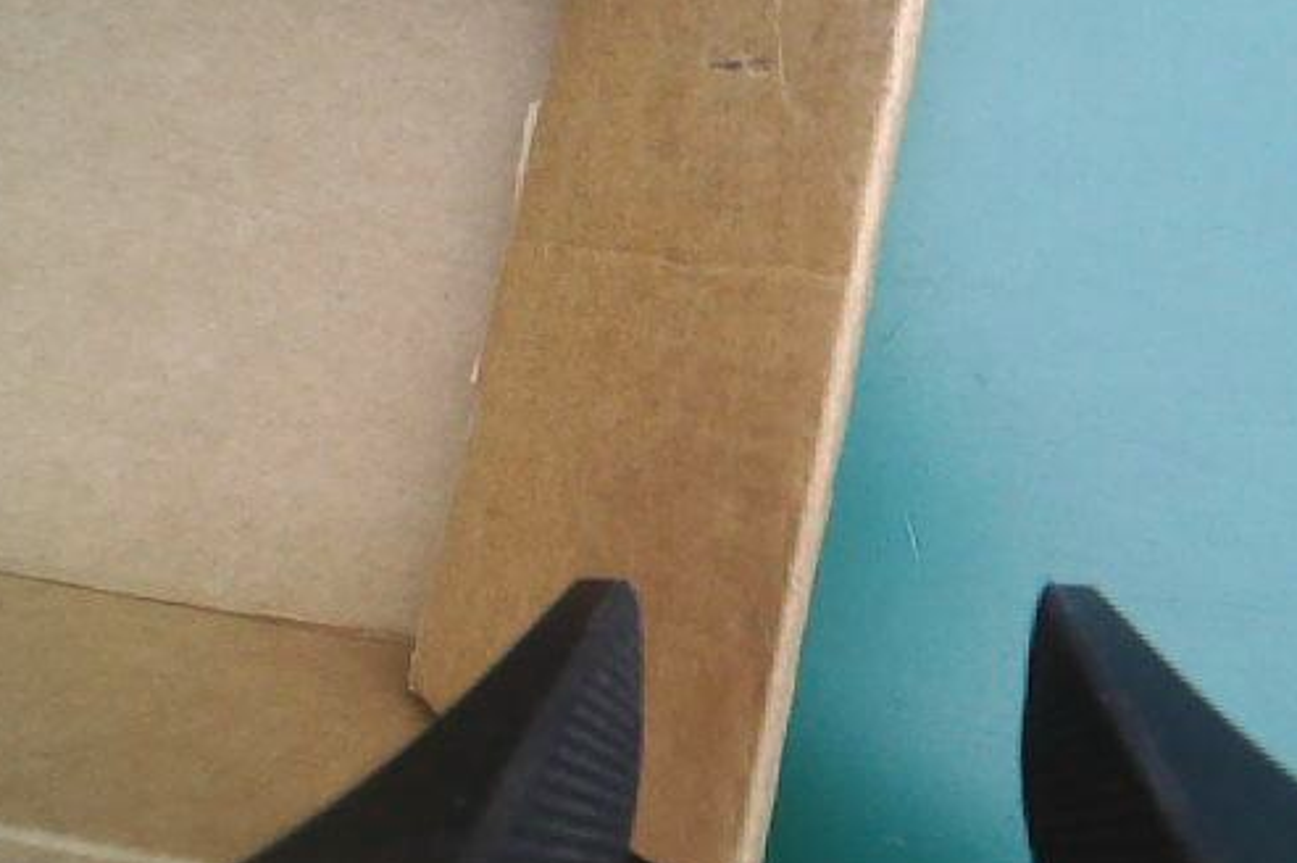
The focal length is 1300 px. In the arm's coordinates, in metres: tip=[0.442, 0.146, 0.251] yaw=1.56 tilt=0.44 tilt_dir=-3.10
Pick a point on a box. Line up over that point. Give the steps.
Box: pixel (293, 474)
Going straight down, the gripper lands at: (840, 539)
Error right in the picture ≈ -0.114 m
Error up in the picture ≈ 0.013 m
Picture right, in the arm's axes = (cos(yaw), sin(yaw)) = (cos(1.56), sin(1.56)) = (0.011, 1.000)
Picture up, in the arm's axes = (-sin(yaw), cos(yaw)) = (-1.000, 0.011)
Move = error right · picture right + error up · picture up = -0.114 · (0.011, 1.000) + 0.013 · (-1.000, 0.011) = (-0.014, -0.114) m
Goal = tip + move = (0.442, 0.146) + (-0.014, -0.114) = (0.428, 0.032) m
Distance to move = √((-0.014)² + (-0.114)²) = 0.115 m
Lined up already (within 0.02 m)? 0.115 ≥ 0.02, so no
